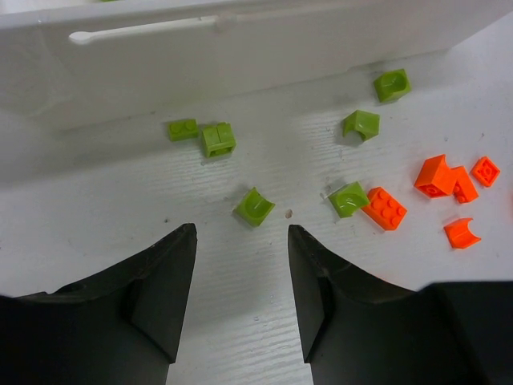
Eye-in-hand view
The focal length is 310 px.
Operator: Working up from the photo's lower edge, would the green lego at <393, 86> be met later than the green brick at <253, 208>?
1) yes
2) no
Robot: 1) yes
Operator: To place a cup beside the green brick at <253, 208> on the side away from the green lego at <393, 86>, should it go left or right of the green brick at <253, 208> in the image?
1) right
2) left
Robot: 2) left
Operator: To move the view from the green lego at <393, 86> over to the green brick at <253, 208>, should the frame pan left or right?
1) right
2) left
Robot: 2) left
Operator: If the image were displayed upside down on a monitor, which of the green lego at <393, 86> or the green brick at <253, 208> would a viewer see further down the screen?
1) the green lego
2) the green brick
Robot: 1) the green lego
